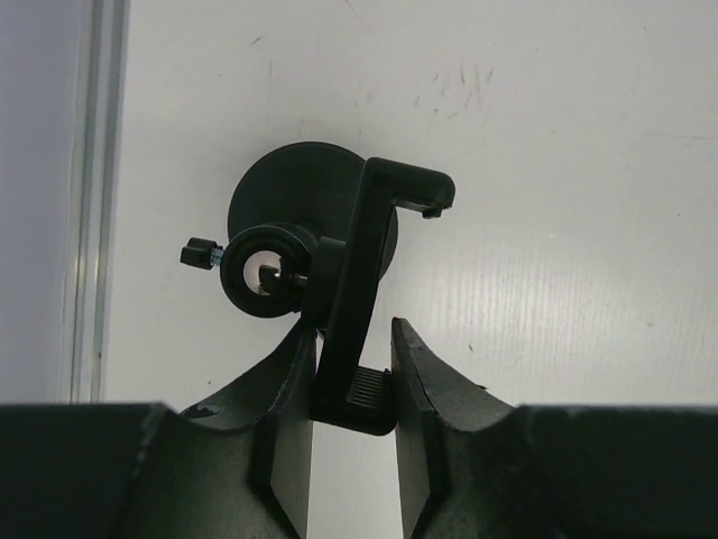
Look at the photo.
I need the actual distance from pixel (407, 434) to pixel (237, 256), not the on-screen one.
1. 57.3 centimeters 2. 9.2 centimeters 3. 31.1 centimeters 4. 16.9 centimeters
2
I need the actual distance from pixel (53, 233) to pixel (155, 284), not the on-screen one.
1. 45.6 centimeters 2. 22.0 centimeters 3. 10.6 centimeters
3
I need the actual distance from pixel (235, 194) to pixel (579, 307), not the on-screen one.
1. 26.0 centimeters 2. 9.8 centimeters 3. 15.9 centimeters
1
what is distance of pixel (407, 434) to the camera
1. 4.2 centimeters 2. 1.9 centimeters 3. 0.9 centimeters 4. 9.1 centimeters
4
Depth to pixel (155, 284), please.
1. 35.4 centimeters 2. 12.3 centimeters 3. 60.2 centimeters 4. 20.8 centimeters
1
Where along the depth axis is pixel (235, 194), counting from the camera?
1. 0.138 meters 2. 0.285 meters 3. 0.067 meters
2
